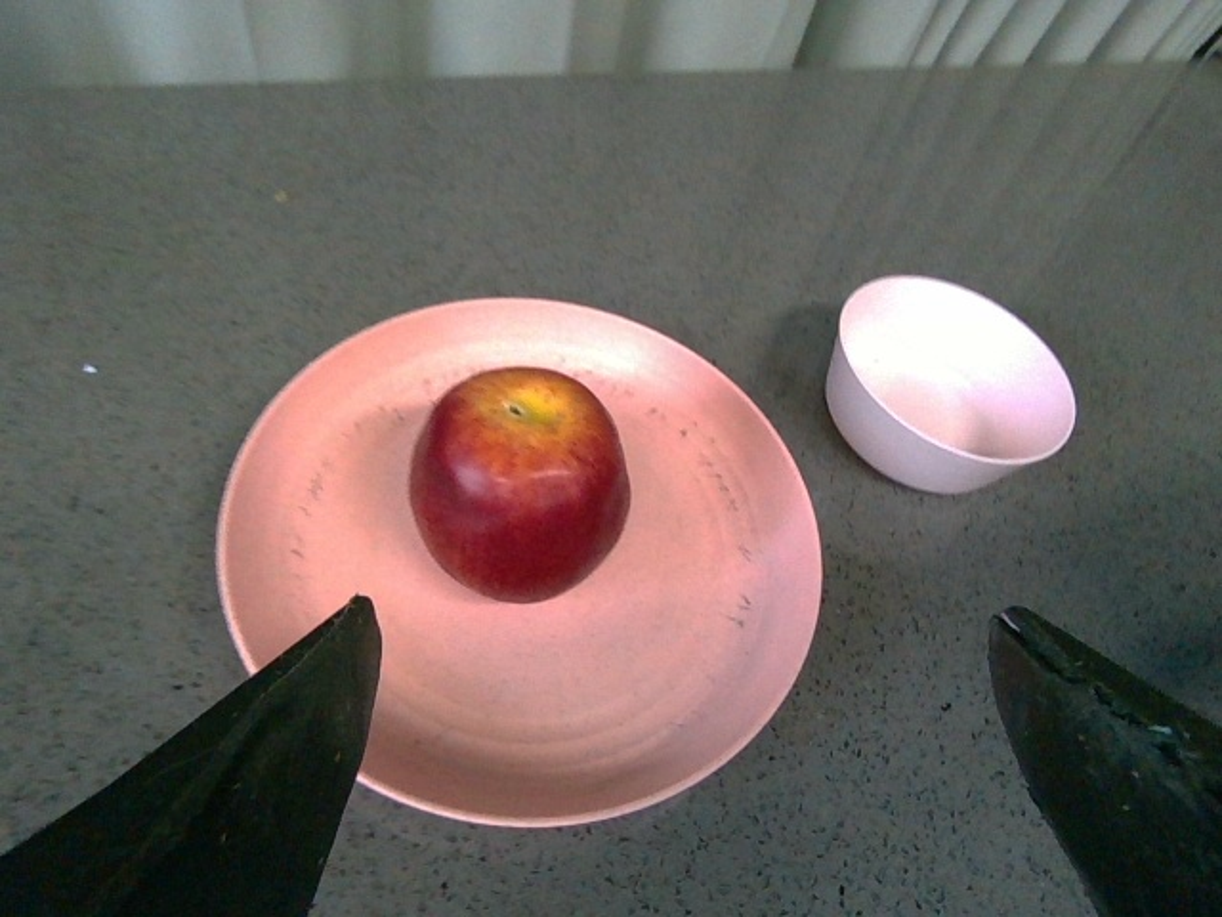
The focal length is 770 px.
Using a camera-centered coordinate system with x forward, y left, z up, where is the apple, in cm?

(23.8, 2.8, -0.7)

